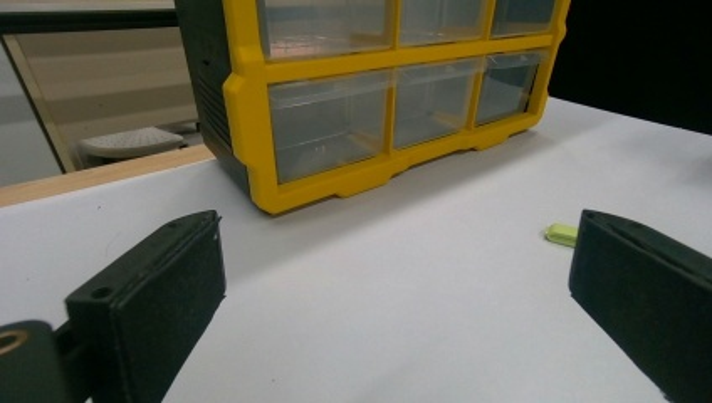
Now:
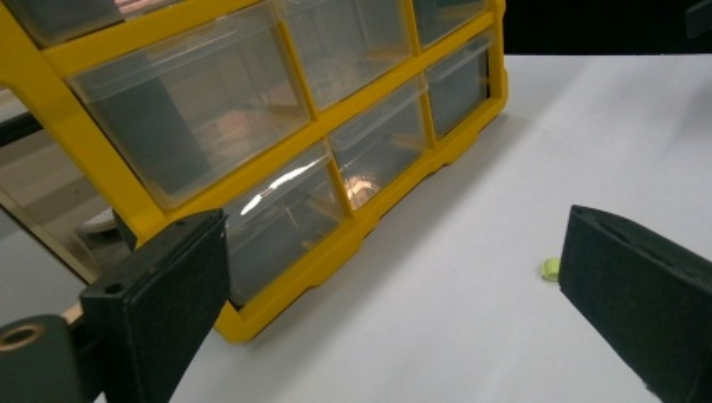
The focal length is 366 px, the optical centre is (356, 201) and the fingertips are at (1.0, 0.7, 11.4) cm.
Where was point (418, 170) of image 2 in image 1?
[452, 142]
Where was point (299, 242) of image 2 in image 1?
[336, 158]
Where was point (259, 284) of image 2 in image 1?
[297, 174]
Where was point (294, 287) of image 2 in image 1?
[325, 187]
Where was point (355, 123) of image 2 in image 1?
[422, 68]
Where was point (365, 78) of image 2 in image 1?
[440, 37]
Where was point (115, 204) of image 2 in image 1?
[232, 25]
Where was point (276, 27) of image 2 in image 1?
out of view
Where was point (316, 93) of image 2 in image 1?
[402, 28]
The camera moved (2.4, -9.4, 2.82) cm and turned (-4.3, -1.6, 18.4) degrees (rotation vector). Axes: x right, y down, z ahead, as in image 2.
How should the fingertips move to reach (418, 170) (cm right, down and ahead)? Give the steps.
Same point in image 1: (452, 142)
Lens distortion: small
Without the rotation = (452, 142) rotated by (4.3, 1.6, -18.4) degrees = (436, 84)
Shift in y = 84 - 170 = -86 px
Pixels from centre = 84 - 201 = -117 px
Depth = (focal length * move down - pixels from centre * move ahead) / shift = (366 * (-9.4) - (-117) * 2.82) / (-86) = (-3440.4 - (-329.94)) / (-86) = -3110.46 / (-86) = 36.2 cm
Right of the camera = (x - centre x) * depth / focal length = (418 - 356) * 36.2 / 366 = 6.1 cm
Down from the camera = (y - centre y) * depth / focal length = (170 - 201) * 36.2 / 366 = -3.1 cm
Offset = (right, down, depth) - fingertips = (6.1, -3.1, 36.2) - (1.0, 0.7, 11.4) = (5.1, -3.8, 24.8) cm
Between the fingers? no
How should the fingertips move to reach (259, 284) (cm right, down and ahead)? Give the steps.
Same point in image 1: (297, 174)
Lens distortion: small
Without the rotation = (297, 174) rotated by (4.3, 1.6, -18.4) degrees = (297, 165)
Shift in y = 165 - 284 = -119 px
Pixels from centre = 165 - 201 = -36 px
Depth = (focal length * move down - pixels from centre * move ahead) / shift = (366 * (-9.4) - (-36) * 2.82) / (-119) = (-3440.4 - (-101.52)) / (-119) = -3338.88 / (-119) = 28.1 cm
Right of the camera = (x - centre x) * depth / focal length = (259 - 356) * 28.1 / 366 = -7.4 cm
Down from the camera = (y - centre y) * depth / focal length = (284 - 201) * 28.1 / 366 = 6.4 cm
Offset = (right, down, depth) - fingertips = (-7.4, 6.4, 28.1) - (1.0, 0.7, 11.4) = (-8.4, 5.7, 16.7) cm
Between the fingers? no
